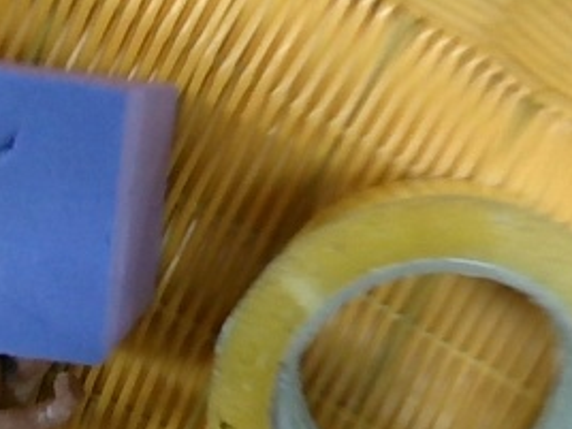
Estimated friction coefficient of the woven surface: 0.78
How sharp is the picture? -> The picture is somewhat blurry and lacks fine detail.
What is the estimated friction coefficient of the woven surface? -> 0.78
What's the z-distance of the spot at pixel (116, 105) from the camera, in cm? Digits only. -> 16.8
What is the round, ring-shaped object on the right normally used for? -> sticking or sealing things
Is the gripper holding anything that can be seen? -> nothing that can be seen
